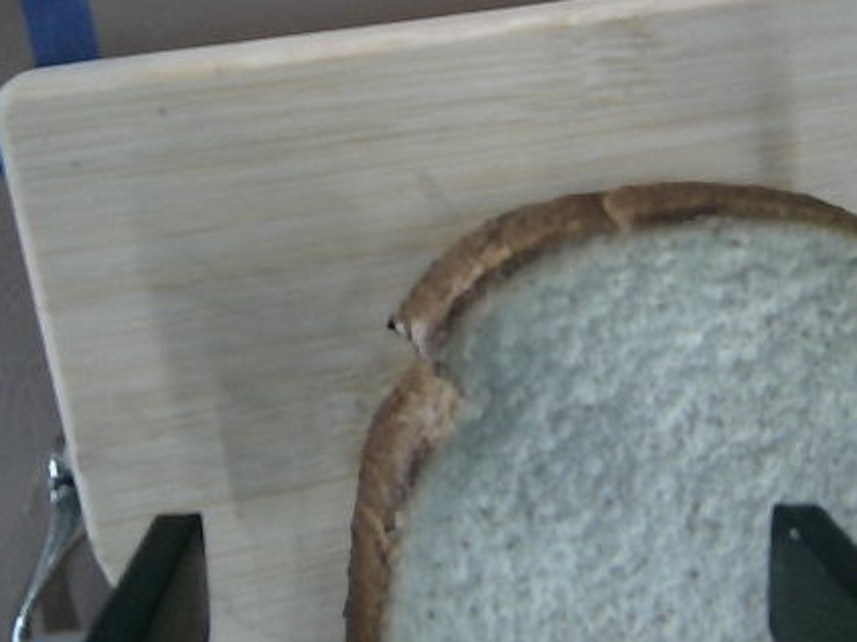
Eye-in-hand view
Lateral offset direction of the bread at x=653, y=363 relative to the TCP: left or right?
Right

